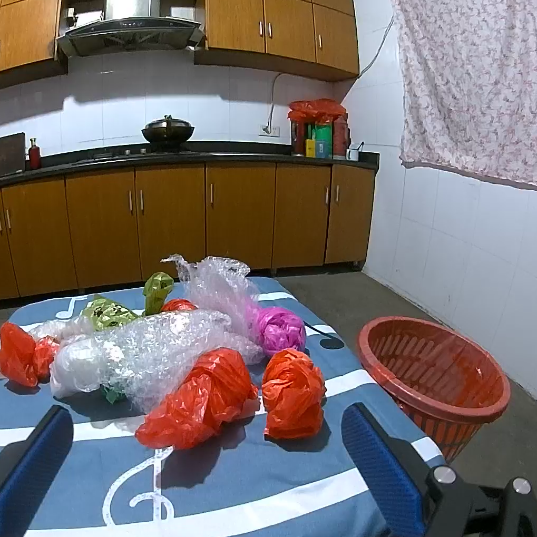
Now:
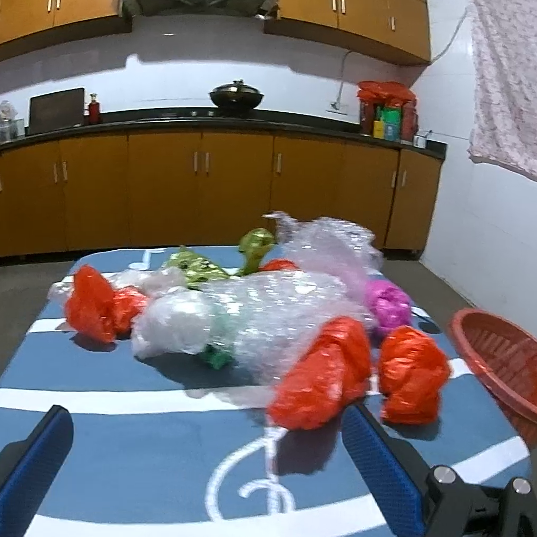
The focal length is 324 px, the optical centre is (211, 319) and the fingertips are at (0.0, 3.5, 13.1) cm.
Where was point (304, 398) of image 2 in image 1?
[161, 423]
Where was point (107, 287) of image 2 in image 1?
[27, 340]
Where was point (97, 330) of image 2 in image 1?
[22, 377]
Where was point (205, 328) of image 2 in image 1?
[96, 370]
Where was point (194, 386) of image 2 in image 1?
[99, 418]
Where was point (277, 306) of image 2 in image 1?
[152, 347]
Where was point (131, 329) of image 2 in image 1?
[49, 374]
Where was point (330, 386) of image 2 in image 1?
[196, 411]
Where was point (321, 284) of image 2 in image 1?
[195, 322]
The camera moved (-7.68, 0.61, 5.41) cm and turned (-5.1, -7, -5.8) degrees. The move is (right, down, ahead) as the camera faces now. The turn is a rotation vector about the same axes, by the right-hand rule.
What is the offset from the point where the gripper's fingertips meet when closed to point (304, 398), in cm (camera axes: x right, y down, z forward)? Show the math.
Match in image 1: (161, 423)
Lens distortion: small
Without the rotation = (161, 423) rotated by (5.1, 7, 5.8) degrees = (193, 388)
Disparity in x = 193 - 304 = -111 px
Pixels from centre = 193 - 211 = -18 px
Depth = (focal length * move right - pixels from centre * move ahead) / disparity = (324 * (-7.68) - (-18) * 5.41) / (-111) = (-2488.32 - (-97.38)) / (-111) = -2390.94 / (-111) = 21.5 cm
Right of the camera ≈ 6.5 cm
Down from the camera ≈ 5.5 cm
Offset = (right, down, depth) - fingertips = (6.5, 5.5, 21.5) - (0.0, 3.5, 13.1) = (6.5, 2.0, 8.4) cm
Would the fingertips close on that exact spot? no
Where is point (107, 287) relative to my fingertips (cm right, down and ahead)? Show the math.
Match in image 1: (27, 340)
Lens distortion: too large to triangulate
Depth by eye ≈ 34.8 cm
Right of the camera ≈ -11.5 cm
Down from the camera ≈ -3.5 cm
Offset = (right, down, depth) - fingertips = (-11.5, -3.5, 34.8) - (0.0, 3.5, 13.1) = (-11.5, -7.0, 21.7) cm
Would the fingertips close on that exact spot? no
